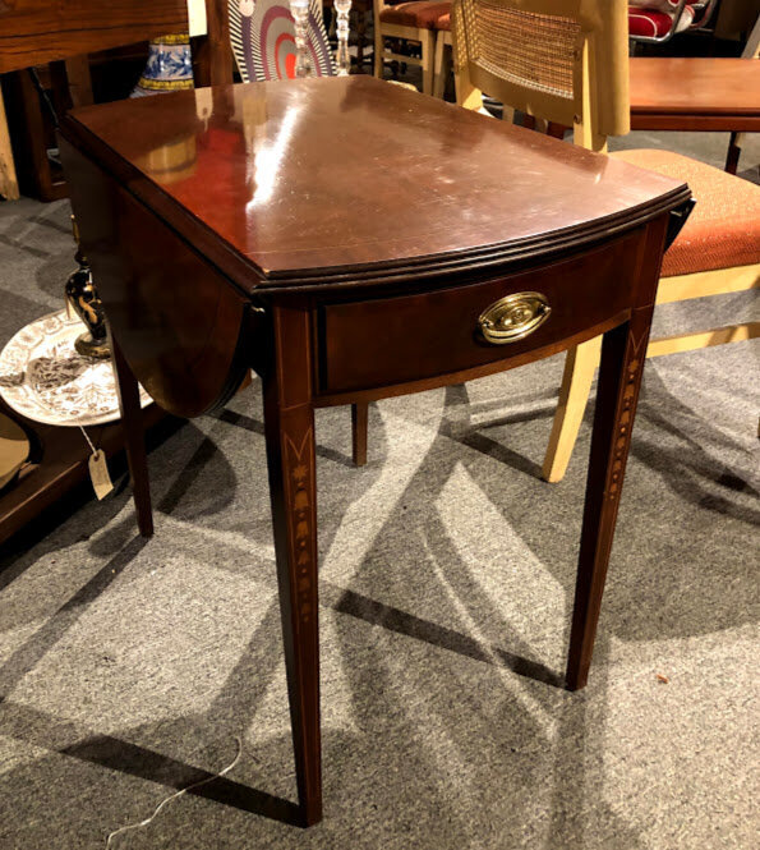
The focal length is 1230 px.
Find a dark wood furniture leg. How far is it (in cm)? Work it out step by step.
Location: (298, 541)
Endpoints: (286, 311), (309, 825)
Size in pixels = √((309 - 286)² + (825 - 311)²) = 515 px
Actual size ≈ 57.0 cm
Distance from the camera = focal length · actual size / size in pixels = 1230 · 57.0 / 515 = 136.1 cm
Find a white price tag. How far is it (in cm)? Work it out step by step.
Location: (100, 474)
Endpoints: (96, 451), (104, 497)
Size in pixels = √((104 - 96)² + (497 - 451)²) = 47 px
Actual size ≈ 8.0 cm
Distance from the camera = focal length · actual size / size in pixels = 1230 · 8.0 / 47 = 209.4 cm
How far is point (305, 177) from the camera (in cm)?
142.7
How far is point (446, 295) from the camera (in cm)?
127.6
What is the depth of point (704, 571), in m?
2.063
